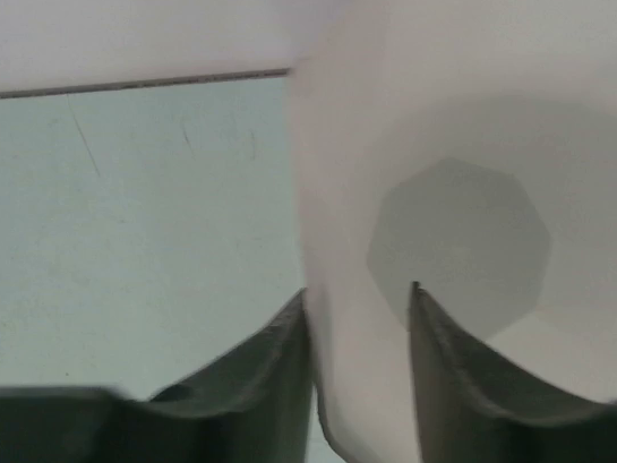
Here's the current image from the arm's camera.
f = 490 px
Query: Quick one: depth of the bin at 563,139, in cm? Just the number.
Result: 20.9
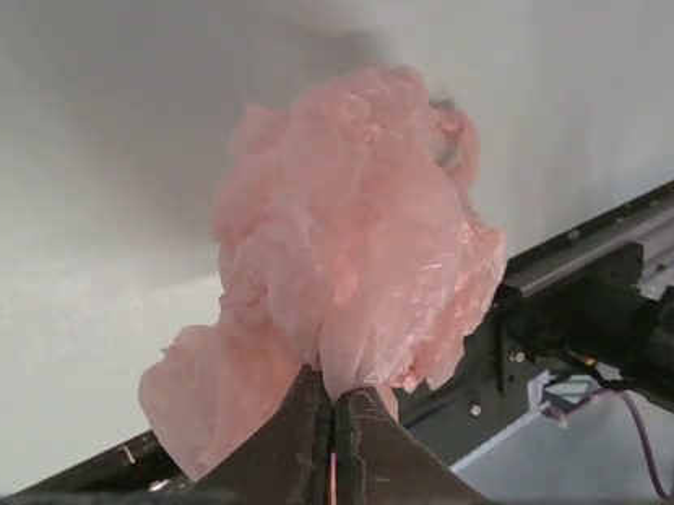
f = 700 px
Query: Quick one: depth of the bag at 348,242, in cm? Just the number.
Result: 14.4
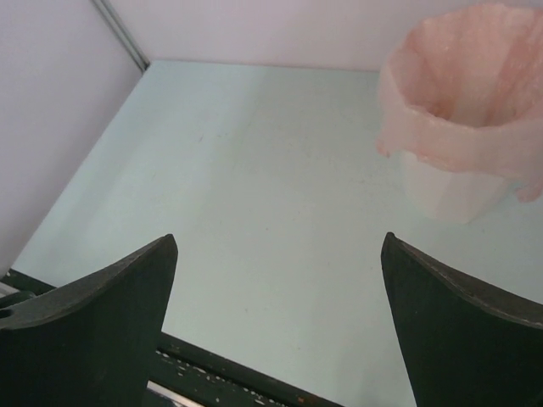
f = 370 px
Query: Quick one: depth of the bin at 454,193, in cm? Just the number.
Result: 52.7
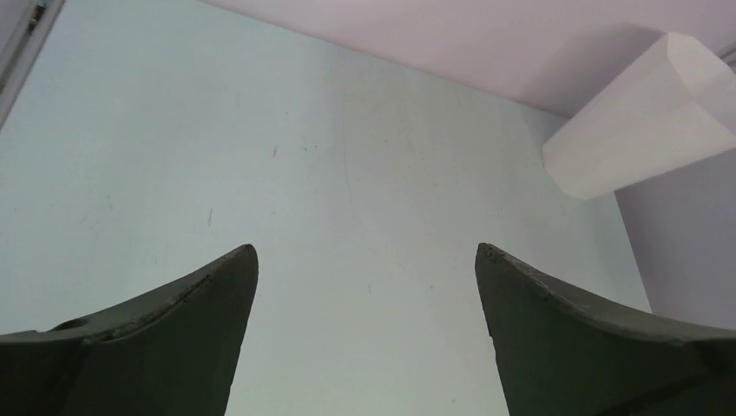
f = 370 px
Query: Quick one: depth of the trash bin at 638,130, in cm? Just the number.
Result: 61.7
